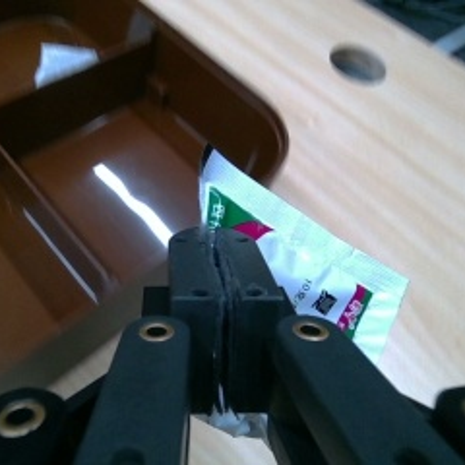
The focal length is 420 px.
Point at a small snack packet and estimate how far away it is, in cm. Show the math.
Pixel: (341, 285)
Opposite edges: (200, 193), (391, 322)
Apparent size = √((391 − 200)² + (322 − 193)²) = 230 px
Actual size ≈ 6.3 cm
Distance from the camera = focal length × actual size ÷ apparent size = 420 × 6.3 ÷ 230 = 11.5 cm
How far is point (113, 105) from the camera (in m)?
0.283
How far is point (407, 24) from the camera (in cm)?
167.7
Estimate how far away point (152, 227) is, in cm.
25.0
